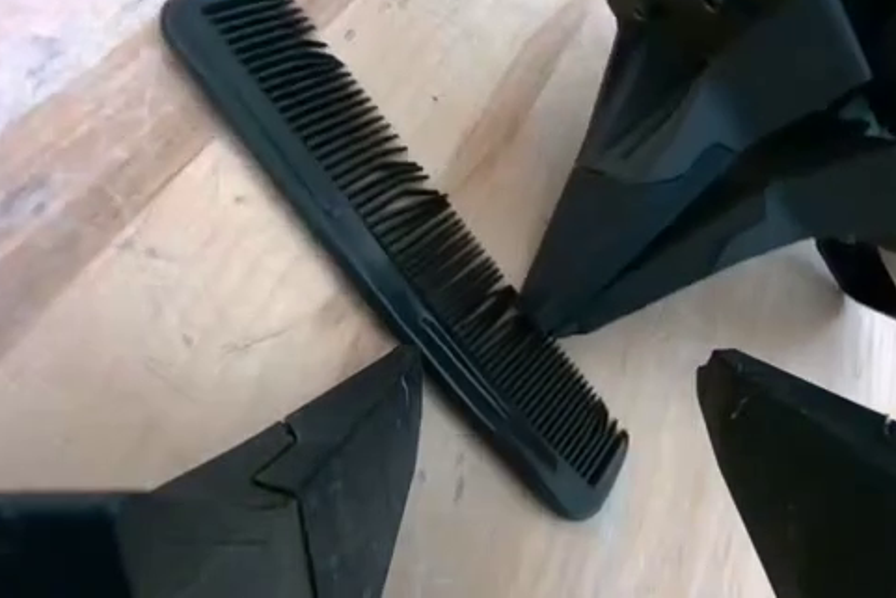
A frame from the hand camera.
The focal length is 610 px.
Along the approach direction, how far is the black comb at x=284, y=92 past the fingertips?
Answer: 2.5 centimeters
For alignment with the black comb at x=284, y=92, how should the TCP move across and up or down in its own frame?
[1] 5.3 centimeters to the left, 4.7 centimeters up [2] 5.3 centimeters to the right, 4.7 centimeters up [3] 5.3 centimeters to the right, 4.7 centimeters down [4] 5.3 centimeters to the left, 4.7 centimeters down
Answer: 1
